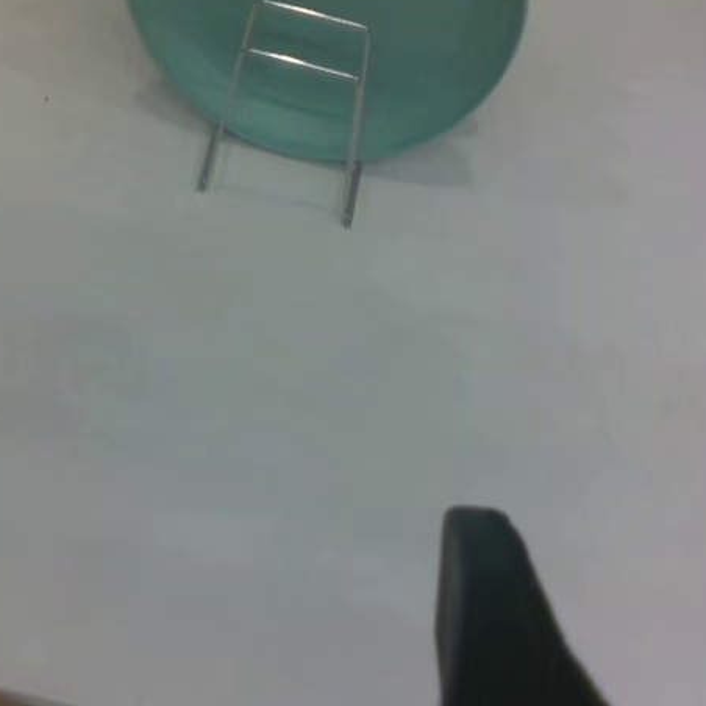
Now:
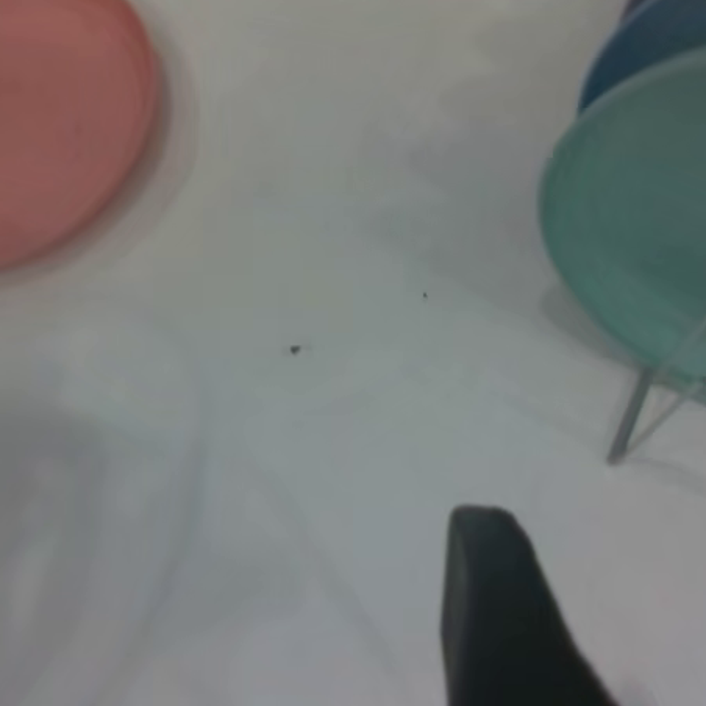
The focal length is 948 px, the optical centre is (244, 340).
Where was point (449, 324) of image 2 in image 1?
[69, 114]
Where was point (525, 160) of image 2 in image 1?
[110, 6]
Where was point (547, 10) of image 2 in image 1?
out of view
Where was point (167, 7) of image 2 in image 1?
out of view
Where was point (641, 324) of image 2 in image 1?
[204, 80]
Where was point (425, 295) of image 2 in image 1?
[48, 96]
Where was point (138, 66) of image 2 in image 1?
out of view
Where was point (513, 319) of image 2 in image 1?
[117, 108]
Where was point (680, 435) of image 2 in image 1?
[241, 170]
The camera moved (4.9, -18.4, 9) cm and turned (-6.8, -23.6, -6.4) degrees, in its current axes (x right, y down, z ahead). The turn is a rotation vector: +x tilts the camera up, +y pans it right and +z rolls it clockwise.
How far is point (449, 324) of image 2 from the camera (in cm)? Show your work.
In image 1: (69, 114)
Lens distortion: small
With the camera's turn undone = (69, 114) rotated by (6.8, 23.6, 6.4) degrees = (501, -11)
Shift in y = -11 - 324 = -335 px
Pixels from centre = -11 - 340 = -351 px
Depth = (focal length × move down - pixels from centre × move ahead) / shift = (948 × (-18.4) - (-351) × 9) / (-335) = (-17443.2 - (-3159)) / (-335) = -14284.2 / (-335) = 42.6 cm
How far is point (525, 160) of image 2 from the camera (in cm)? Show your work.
In image 1: (110, 6)
Lens distortion: small
With the camera's turn undone = (110, 6) rotated by (6.8, 23.6, 6.4) degrees = (560, -134)
Shift in y = -134 - 160 = -294 px
Pixels from centre = -134 - 340 = -474 px
Depth = (focal length × move down - pixels from centre × move ahead) / shift = (948 × (-18.4) - (-474) × 9) / (-294) = (-17443.2 - (-4266)) / (-294) = -13177.2 / (-294) = 44.8 cm
